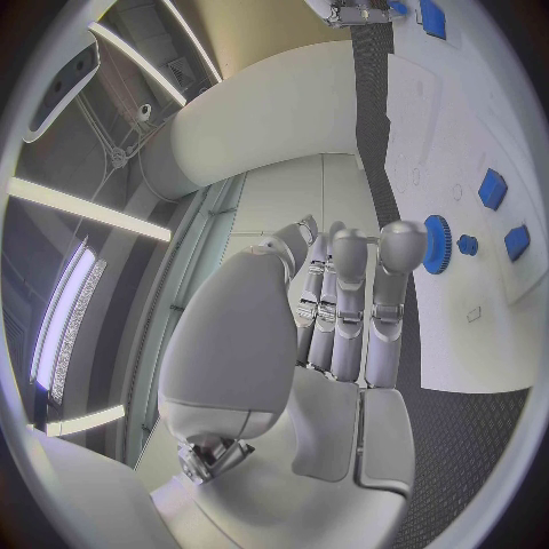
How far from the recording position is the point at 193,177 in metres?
1.399

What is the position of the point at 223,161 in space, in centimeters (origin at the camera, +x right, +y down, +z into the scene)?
(-51.7, -87.7, 129.1)

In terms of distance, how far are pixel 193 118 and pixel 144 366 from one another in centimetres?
174.7

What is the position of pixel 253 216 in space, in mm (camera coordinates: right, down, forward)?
(-220, -432, 1367)

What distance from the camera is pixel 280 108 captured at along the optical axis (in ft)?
2.959

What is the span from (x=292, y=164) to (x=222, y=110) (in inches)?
32.81

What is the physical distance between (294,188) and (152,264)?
59.02 inches

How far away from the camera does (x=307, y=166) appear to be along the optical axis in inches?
55.66

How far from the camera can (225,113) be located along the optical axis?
92.5 centimetres

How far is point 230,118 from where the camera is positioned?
3.147 ft

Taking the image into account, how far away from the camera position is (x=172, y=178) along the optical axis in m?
1.361

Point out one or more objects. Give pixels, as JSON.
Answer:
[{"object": "board", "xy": [456, 127]}, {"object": "gear", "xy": [435, 244]}]

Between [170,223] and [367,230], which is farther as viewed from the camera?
[170,223]

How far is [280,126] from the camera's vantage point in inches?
40.36

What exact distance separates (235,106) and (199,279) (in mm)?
1343

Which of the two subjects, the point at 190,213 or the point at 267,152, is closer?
the point at 267,152

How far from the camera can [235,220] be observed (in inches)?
55.93
